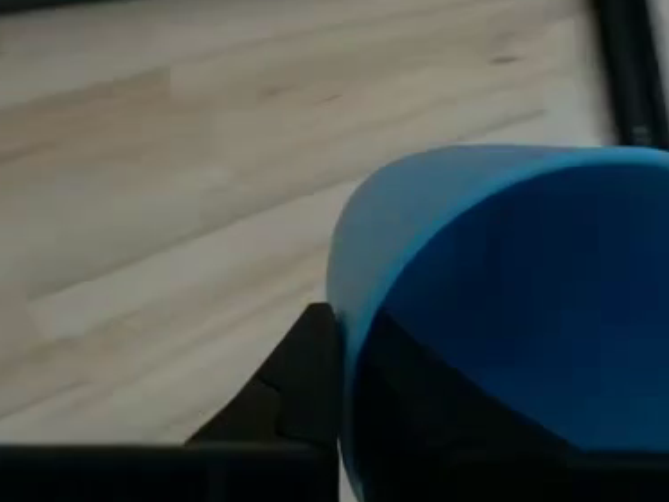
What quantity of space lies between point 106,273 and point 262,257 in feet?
0.300

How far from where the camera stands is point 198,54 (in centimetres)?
31.7

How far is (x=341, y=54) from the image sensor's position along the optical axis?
37.4cm

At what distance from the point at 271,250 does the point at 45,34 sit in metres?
0.166

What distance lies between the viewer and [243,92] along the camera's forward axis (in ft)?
1.093

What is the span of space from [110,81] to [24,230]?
0.286 ft

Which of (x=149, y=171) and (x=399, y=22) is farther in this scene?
(x=399, y=22)

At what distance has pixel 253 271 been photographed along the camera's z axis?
0.339 metres

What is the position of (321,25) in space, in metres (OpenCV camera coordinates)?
(-0.009, -0.143, 0.364)

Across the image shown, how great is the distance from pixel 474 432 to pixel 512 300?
4.04 inches

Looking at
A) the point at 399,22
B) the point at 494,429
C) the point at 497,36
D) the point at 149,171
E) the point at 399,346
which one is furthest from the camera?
the point at 497,36

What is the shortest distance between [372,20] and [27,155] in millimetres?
237

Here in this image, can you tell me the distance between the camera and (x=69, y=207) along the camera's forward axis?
279 millimetres

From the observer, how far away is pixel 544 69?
49.6 centimetres

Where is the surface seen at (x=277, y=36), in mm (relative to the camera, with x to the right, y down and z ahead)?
(-35, -130, 346)

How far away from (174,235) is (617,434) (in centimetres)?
23.9

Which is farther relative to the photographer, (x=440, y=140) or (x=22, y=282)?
(x=440, y=140)

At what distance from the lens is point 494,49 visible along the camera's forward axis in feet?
1.507

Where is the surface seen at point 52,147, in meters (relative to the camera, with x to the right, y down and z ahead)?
(-0.139, -0.051, 0.273)

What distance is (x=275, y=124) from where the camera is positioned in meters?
0.347

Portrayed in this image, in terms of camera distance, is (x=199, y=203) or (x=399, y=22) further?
(x=399, y=22)

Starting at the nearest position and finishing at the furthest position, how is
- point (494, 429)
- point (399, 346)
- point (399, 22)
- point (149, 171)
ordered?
1. point (494, 429)
2. point (399, 346)
3. point (149, 171)
4. point (399, 22)

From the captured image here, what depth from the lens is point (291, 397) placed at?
0.070 meters
